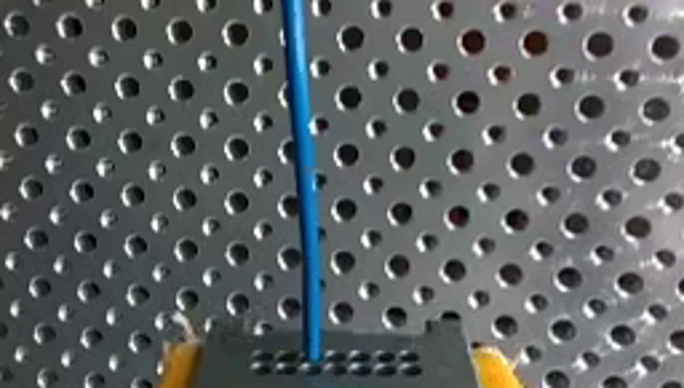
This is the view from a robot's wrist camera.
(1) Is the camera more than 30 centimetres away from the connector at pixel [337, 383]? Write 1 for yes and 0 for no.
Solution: 0
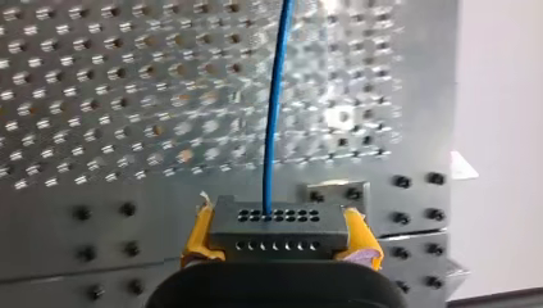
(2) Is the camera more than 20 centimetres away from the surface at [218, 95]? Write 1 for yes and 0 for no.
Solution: 1
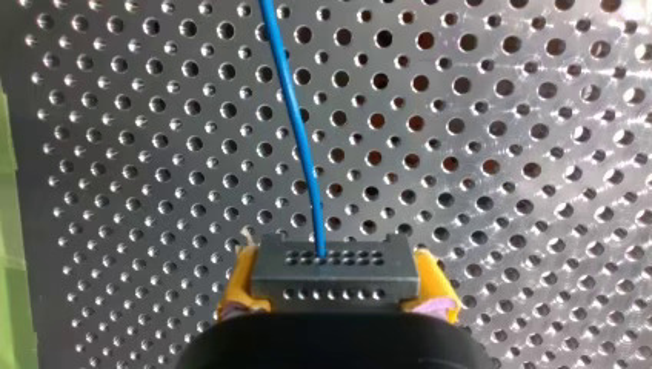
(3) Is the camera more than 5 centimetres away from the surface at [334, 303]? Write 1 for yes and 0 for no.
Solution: 1
